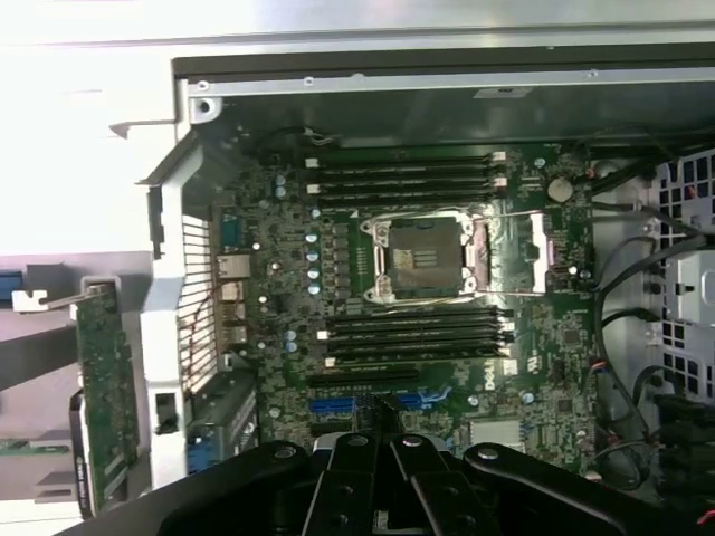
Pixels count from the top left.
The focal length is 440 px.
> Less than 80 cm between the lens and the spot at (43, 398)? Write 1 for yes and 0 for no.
1
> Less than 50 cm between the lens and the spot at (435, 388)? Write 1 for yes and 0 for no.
1
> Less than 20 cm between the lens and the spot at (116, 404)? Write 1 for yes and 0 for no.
0
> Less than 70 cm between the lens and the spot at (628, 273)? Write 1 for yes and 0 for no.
1
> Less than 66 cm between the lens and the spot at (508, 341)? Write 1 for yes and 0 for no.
1
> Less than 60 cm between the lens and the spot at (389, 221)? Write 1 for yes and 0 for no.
1
